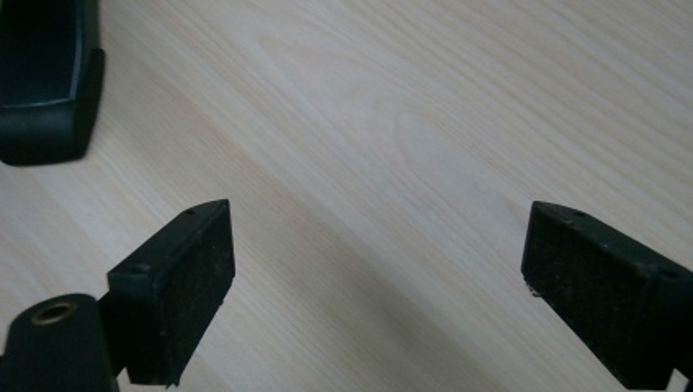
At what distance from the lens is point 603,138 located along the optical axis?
18.5cm

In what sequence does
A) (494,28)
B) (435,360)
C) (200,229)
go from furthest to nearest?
(494,28)
(435,360)
(200,229)

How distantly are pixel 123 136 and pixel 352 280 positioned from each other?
0.138 m

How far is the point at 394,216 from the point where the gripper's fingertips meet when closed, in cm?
6.3

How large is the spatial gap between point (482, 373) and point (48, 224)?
0.705 feet

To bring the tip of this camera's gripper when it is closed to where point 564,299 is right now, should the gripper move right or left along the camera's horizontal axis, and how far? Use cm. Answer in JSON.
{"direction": "right", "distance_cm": 4.2}

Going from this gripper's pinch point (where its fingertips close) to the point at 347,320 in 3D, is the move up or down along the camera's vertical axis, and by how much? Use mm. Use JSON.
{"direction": "down", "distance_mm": 50}

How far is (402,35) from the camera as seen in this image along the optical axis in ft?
0.657

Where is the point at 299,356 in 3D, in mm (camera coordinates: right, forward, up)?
(-20, 157, -71)

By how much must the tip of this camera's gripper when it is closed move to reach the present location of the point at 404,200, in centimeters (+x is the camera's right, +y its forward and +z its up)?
(2.0, 6.3, 0.4)

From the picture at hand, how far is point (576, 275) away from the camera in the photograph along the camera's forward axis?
7.8cm

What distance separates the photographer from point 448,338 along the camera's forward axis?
0.522 ft

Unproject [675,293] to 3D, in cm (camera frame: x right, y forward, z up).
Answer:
(5.6, 6.0, -1.7)

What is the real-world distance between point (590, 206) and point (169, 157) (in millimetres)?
213

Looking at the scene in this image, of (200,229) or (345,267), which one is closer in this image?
(200,229)

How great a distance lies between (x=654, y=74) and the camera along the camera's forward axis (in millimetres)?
196

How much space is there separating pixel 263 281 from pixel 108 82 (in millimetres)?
138

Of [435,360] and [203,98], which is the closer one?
[435,360]

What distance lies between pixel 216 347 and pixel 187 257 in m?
0.107

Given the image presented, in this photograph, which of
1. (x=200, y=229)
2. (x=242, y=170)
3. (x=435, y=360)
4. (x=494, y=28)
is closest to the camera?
(x=200, y=229)

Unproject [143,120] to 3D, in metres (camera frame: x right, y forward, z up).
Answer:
(-0.106, 0.185, 0.040)

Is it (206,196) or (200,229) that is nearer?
(200,229)

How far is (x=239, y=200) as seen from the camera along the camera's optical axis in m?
0.175

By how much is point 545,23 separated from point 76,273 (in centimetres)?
28.0

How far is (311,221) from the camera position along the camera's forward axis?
0.172 meters

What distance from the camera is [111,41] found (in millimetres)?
197

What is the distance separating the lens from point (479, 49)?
198 mm
